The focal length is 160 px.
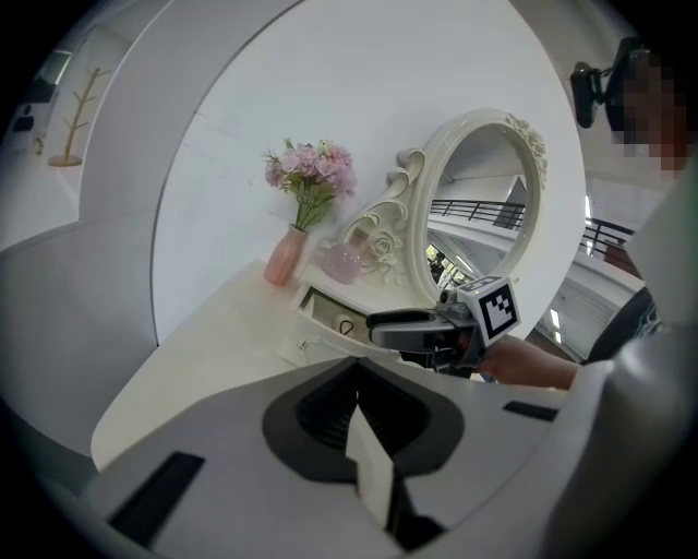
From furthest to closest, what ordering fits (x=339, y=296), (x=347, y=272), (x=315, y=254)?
(x=315, y=254) > (x=347, y=272) > (x=339, y=296)

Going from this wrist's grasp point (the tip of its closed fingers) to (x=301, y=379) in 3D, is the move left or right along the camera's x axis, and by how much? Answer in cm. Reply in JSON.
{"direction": "left", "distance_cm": 3.3}

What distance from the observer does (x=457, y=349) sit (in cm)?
17.4

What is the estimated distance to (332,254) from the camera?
0.31 m

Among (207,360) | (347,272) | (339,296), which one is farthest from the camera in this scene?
(347,272)

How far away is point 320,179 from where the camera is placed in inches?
8.19

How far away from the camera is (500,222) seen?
11.150ft

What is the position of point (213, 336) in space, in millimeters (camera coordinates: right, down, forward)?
(-178, 74, 170)

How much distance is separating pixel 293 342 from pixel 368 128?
457 mm

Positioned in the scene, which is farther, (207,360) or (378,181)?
(378,181)

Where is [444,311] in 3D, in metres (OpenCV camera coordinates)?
(0.134, 0.046, 0.215)

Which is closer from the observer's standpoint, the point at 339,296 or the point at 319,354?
the point at 319,354

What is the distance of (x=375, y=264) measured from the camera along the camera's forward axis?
39.4 cm

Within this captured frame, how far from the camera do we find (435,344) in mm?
180

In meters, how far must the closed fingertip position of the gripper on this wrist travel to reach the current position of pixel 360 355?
0.12

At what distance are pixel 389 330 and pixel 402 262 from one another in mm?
252

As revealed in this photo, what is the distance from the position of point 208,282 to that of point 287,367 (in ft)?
1.18

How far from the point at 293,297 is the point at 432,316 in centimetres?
27.3

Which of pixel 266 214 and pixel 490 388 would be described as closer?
pixel 490 388

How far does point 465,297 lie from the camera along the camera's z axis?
0.18m

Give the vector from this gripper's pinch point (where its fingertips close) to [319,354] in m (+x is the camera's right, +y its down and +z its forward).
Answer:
(-0.050, 0.045, 0.093)

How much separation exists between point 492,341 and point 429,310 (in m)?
0.10

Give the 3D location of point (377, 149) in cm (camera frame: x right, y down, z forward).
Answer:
(6.3, -30.4, 32.2)

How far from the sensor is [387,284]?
42.5cm

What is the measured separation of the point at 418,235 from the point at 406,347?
0.901 ft

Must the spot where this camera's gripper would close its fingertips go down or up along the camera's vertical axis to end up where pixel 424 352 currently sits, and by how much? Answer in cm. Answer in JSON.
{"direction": "down", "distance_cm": 3.6}

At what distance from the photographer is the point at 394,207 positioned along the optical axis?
1.125 feet
